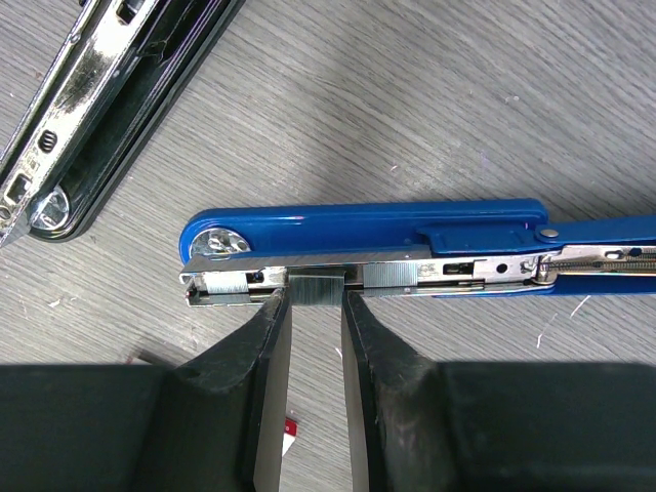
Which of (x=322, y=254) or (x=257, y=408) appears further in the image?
(x=322, y=254)

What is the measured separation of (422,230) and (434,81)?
5.5 cm

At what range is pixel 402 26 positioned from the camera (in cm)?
13.7

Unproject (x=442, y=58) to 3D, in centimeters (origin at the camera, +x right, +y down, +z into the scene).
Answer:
(4.2, -6.7, 14.0)

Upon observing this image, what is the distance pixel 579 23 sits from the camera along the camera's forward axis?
0.432ft

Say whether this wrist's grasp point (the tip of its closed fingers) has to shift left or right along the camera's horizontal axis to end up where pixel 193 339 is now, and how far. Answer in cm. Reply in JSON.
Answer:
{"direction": "left", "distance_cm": 6.5}

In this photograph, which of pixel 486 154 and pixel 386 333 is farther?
pixel 486 154

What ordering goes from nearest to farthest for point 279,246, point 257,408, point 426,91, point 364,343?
point 257,408 → point 364,343 → point 426,91 → point 279,246

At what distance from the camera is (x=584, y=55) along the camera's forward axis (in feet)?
0.445

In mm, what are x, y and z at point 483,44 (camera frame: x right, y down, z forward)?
(55, -71, 137)

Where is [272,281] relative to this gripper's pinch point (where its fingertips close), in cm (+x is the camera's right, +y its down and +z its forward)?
(-1.7, -0.6, 0.5)

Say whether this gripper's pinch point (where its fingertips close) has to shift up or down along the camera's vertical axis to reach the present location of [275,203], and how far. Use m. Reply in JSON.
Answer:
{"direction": "up", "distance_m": 0.038}

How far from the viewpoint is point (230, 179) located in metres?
0.168

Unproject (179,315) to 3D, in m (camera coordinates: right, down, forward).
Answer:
(-0.072, 0.033, 0.203)

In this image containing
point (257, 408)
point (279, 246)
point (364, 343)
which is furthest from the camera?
point (279, 246)

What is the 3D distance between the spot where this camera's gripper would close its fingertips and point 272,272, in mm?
20

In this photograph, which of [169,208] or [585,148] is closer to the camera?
[585,148]

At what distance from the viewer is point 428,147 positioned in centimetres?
15.4

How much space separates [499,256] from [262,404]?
0.343 ft

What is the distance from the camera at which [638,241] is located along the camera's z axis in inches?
5.54

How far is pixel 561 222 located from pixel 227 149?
0.457 feet

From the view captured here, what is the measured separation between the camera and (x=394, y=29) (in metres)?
0.138

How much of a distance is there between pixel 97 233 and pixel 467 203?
0.541 ft

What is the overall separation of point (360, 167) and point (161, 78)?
0.080 metres

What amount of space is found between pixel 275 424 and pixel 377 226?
94 millimetres

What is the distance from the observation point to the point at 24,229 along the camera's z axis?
156mm

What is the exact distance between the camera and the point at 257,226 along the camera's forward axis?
0.169 meters
